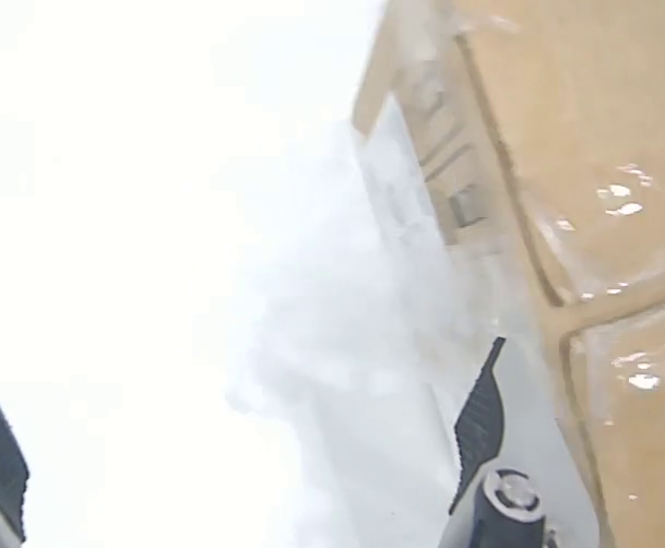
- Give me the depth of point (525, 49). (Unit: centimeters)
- 15.4 cm.
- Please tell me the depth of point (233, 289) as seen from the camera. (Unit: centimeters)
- 30.5 cm.
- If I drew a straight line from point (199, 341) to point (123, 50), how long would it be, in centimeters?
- 18.2 cm.
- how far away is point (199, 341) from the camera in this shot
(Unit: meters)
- 0.302 m.
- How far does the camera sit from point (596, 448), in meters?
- 0.150 m.
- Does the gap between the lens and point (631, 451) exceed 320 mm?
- No.
